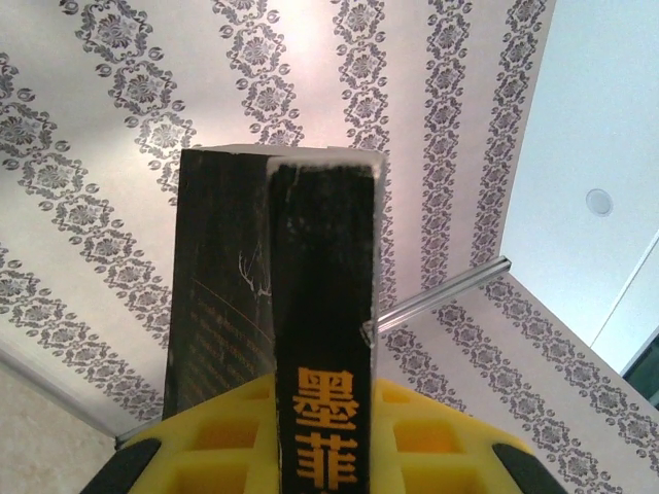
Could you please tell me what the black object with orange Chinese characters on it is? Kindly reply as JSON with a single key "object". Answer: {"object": "book"}
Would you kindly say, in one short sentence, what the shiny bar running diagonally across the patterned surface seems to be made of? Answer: It seems to be made of metal.
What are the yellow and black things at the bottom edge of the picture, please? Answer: The gripper's fingers
How much distance separates the camera from the spot at pixel [570, 64]? (in centimeters) Answer: Approx. 72.7 centimetres.
Give me the range from the camera to the spot at pixel [138, 61]. (in centimeters) Answer: Approx. 42.2 centimetres.
which is nearer, the book @ [319, 298] or the spot at pixel [47, 337] Answer: The book @ [319, 298].
If I'm looking through this camera, how far away is the spot at pixel [131, 31]? (in centimeters) Answer: Approx. 40.3 centimetres.
